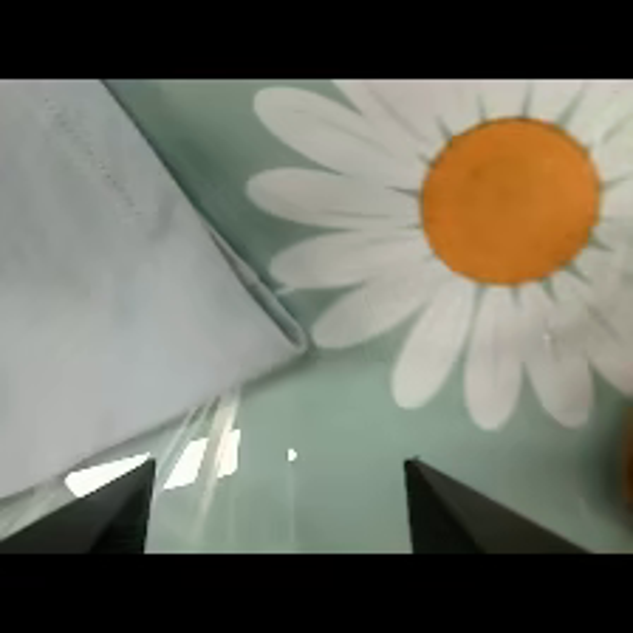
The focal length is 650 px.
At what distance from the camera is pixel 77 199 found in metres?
0.201

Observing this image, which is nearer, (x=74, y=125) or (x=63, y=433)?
(x=74, y=125)

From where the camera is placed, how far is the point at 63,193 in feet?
0.659

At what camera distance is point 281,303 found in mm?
207

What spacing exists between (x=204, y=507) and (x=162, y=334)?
0.281 ft

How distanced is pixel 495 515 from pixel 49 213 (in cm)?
15.8

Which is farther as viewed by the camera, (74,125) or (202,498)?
(202,498)

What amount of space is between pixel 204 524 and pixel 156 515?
21mm

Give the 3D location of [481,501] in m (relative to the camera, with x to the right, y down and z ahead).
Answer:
(0.051, 0.037, 0.160)

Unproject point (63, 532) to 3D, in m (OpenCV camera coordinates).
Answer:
(-0.046, 0.039, 0.140)

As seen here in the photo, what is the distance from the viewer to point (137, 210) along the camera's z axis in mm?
198

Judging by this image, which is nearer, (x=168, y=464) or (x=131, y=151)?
(x=131, y=151)

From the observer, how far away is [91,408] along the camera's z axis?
0.809 feet

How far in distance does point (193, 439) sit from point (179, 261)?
0.075m

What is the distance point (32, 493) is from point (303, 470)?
0.127 meters

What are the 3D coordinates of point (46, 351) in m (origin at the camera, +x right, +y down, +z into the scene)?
(-0.084, 0.000, 0.240)

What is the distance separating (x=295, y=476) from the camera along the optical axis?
24.5cm

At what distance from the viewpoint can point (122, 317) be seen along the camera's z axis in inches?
8.75

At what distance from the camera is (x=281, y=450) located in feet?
0.786

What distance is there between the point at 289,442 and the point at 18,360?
0.351ft

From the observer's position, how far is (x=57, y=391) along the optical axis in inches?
9.83
